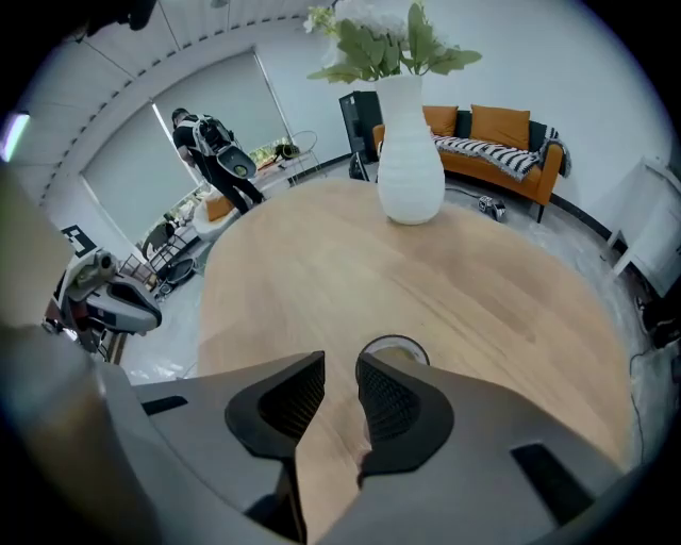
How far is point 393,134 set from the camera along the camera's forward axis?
15.7cm

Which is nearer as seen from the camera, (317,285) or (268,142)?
(317,285)

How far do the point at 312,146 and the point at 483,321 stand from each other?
314.5cm

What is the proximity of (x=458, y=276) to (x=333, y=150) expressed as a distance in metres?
3.275

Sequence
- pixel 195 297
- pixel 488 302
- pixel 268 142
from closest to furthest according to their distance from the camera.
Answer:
pixel 488 302, pixel 195 297, pixel 268 142

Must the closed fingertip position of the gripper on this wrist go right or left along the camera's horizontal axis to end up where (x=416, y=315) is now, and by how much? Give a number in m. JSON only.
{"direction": "right", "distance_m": 0.078}

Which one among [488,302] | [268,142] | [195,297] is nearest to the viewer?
[488,302]

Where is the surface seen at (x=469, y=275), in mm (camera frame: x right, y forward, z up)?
(141, 153, 2)

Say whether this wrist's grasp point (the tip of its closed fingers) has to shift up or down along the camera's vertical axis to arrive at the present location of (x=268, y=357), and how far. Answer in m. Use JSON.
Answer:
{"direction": "down", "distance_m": 0.036}

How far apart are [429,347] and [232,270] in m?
0.360

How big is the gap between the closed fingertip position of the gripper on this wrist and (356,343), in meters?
0.044

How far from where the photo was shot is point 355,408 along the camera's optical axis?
4.27 inches

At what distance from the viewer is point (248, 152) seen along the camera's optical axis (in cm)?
202.8

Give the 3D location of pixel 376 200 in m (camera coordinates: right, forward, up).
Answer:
(0.069, 0.313, 0.158)

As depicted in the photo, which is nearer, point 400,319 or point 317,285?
point 400,319

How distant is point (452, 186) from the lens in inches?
44.03

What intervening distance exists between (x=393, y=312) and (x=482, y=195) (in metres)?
1.481

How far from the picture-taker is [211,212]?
1817mm

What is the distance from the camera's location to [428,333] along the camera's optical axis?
0.131 meters

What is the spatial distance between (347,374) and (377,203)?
0.971ft

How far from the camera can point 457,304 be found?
138mm

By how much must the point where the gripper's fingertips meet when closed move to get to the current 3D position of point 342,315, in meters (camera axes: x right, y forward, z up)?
(0.006, 0.061, 0.011)

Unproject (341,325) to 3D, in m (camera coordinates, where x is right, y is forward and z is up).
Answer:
(-0.002, 0.162, -0.050)

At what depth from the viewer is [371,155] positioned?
6.558ft

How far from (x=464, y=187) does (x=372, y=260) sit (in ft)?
4.928

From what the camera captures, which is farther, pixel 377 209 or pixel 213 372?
pixel 377 209

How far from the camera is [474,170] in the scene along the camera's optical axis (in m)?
0.842
